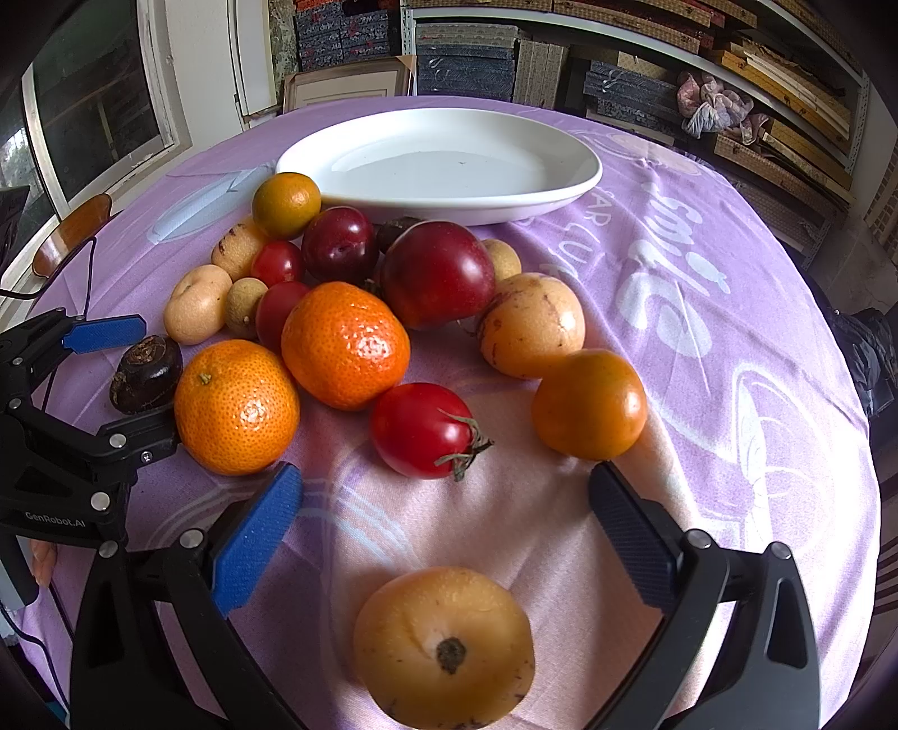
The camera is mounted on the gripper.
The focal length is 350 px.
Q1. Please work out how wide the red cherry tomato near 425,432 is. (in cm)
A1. roughly 3 centimetres

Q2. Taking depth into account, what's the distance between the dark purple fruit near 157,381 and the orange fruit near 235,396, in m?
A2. roughly 0.08 metres

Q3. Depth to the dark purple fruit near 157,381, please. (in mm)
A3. roughly 120 millimetres

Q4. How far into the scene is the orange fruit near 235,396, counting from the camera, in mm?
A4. roughly 92 millimetres

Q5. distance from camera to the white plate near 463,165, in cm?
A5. roughly 26 centimetres

